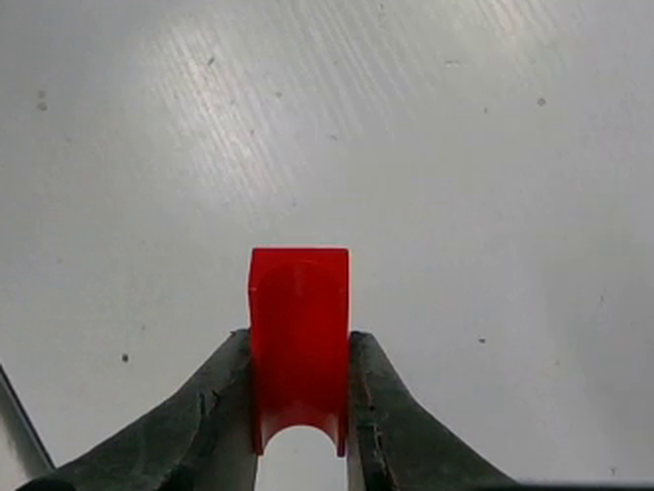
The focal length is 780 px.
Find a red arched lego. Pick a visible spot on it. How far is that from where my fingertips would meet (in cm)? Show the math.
Where the fingertips would meet: pixel (302, 348), depth: about 14.9 cm
Red arched lego: pixel (300, 286), depth: about 12.1 cm
Forward = object depth - fingertip depth = 12.1 - 14.9 = -2.8 cm
Right of the fingertips: about 0.1 cm
Down from the fingertips: about -1.3 cm
Straight-line distance = sqrt(forward^2 + right^2 + down^2) = sqrt((-2.8)^2 + 0.1^2 + (-1.3)^2) = 3.1 cm
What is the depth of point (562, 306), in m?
0.324
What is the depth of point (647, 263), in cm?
31.6
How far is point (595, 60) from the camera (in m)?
0.310
